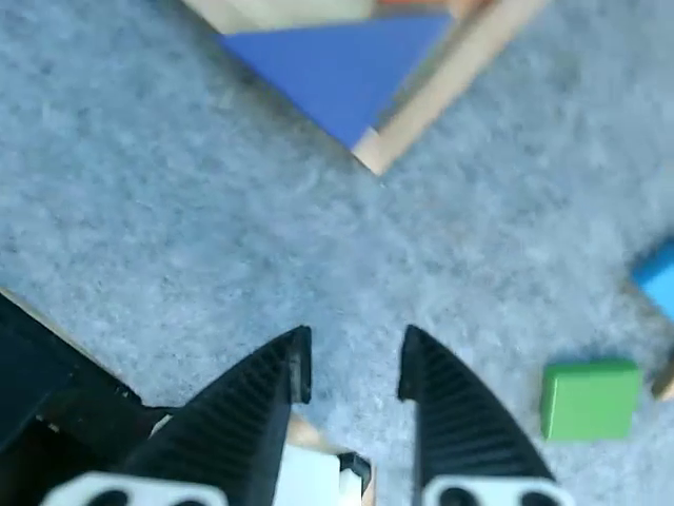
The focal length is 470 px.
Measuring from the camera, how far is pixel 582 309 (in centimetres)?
18.2

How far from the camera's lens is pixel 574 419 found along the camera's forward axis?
0.638 ft

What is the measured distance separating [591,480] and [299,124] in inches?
8.14

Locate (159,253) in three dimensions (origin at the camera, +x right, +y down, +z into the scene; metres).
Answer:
(-0.071, 0.000, 0.177)

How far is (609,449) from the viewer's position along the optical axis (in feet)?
0.70

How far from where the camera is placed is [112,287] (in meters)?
0.18

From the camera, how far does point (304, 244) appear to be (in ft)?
0.57

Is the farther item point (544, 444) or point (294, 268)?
point (544, 444)

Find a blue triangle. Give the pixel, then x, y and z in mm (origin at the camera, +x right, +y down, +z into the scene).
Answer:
[337, 63], at (-4, -54, 136)

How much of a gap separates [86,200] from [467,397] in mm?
145

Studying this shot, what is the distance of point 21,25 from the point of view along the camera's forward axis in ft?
0.47

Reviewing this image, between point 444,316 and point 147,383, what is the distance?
0.13 metres

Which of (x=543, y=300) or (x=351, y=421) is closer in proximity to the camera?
(x=543, y=300)

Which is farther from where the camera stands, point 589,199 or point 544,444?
point 544,444

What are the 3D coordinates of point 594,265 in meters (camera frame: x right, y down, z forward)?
(0.089, 0.004, 0.174)

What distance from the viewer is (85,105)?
0.15 metres

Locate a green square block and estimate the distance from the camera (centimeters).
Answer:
(590, 399), 19.0 centimeters

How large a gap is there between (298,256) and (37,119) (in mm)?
97

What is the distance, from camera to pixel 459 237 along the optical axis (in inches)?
6.72
